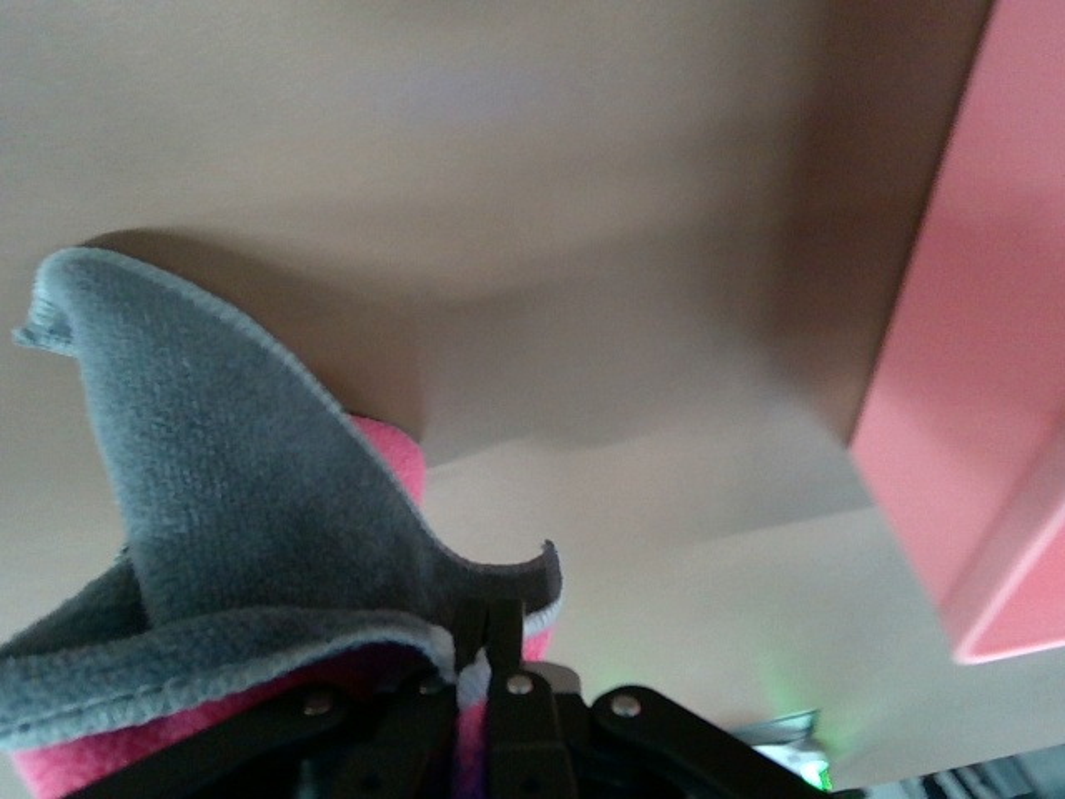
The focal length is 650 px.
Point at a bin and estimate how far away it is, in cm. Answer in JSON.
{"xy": [980, 318], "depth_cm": 20.4}
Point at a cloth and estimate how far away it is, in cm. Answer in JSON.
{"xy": [218, 483], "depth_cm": 15.5}
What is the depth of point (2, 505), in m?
0.25
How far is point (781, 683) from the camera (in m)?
0.48
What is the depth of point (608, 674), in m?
0.43
